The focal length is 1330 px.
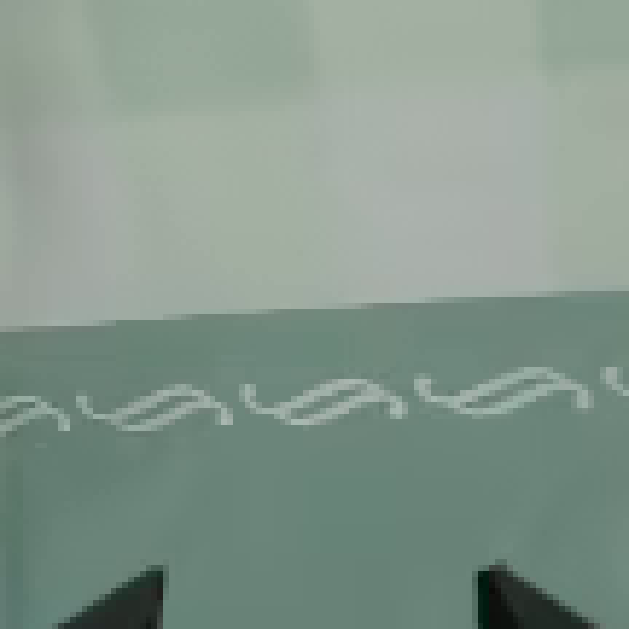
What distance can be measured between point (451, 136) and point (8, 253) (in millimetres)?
95

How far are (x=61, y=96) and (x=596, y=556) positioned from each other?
141mm

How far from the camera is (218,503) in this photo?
286 millimetres

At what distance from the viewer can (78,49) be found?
258 mm

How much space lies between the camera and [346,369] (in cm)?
27.0

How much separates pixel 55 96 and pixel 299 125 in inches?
1.95

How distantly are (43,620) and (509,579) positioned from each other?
0.150 metres

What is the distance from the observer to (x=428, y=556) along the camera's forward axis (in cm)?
27.9

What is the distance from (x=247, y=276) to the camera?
26.7 cm

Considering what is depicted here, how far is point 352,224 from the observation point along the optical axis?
258mm

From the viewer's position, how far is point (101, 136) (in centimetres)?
26.3

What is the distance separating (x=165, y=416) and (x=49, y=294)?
0.035 m

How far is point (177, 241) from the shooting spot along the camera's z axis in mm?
267

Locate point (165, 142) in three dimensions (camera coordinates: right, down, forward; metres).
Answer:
(-0.029, -0.033, 0.261)

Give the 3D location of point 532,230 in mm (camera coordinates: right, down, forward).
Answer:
(41, -16, 251)

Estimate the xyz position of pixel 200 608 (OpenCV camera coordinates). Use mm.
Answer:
(-25, 66, 296)

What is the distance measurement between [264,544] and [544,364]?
74mm

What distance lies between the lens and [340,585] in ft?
0.939
